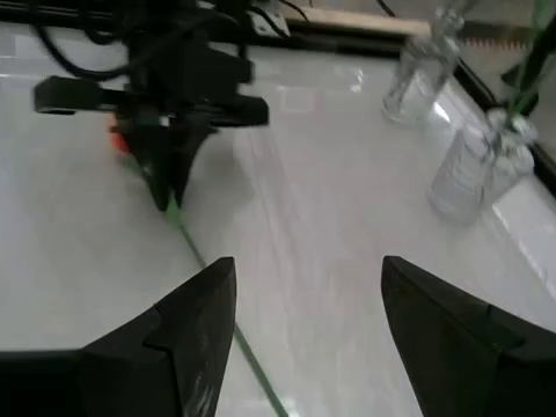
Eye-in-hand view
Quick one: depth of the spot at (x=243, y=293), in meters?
I'd estimate 0.295 m.
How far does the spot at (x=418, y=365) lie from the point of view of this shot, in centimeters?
8.4 cm from the camera.
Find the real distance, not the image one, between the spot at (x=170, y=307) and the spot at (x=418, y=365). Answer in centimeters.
5.6 cm
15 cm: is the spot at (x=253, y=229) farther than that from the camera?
yes
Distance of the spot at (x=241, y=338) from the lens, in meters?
Depth: 0.270 m.
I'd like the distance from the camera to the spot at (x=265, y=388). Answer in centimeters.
Its depth is about 25.1 cm.
